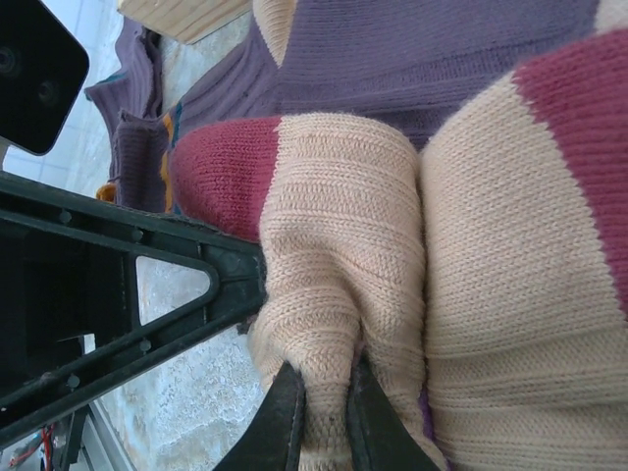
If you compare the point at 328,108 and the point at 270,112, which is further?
the point at 270,112

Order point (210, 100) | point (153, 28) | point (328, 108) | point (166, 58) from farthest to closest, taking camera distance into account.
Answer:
1. point (166, 58)
2. point (153, 28)
3. point (210, 100)
4. point (328, 108)

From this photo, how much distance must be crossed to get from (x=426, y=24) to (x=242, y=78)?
0.319 ft

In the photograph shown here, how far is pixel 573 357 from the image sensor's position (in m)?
0.072

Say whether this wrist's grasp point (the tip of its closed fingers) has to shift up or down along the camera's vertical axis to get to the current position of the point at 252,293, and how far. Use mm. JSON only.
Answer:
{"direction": "up", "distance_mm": 21}

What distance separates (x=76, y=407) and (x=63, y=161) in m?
0.667

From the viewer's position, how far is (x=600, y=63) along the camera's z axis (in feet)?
0.211

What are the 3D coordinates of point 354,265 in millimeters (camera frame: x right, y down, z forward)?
(8, 7, 85)

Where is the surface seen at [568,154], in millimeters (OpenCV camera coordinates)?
(44, -14, 67)

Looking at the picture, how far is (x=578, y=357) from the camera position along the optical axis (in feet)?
0.233

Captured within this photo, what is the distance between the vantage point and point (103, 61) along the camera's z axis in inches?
20.10

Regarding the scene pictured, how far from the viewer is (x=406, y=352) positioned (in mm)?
87

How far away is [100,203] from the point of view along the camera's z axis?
0.289 ft

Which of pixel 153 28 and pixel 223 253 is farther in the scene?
pixel 153 28

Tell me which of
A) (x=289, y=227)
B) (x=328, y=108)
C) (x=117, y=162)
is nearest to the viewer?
(x=289, y=227)

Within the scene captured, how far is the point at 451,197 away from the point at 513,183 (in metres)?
0.013

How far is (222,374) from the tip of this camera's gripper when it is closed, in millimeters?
98

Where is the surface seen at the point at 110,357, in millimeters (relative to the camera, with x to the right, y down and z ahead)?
(-45, 26, 82)

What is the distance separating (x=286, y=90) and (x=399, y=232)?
89 mm

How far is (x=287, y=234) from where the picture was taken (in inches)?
3.46

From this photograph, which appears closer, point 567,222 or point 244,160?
point 567,222

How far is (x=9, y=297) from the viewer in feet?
0.281

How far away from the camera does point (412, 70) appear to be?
0.108 meters

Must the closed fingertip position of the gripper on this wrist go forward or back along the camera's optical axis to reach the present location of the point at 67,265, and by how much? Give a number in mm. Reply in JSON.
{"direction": "forward", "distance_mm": 32}

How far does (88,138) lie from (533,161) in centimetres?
56.5

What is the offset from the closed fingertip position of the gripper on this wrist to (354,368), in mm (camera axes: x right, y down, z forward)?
(6, -6, -13)

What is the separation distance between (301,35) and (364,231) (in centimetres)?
9.4
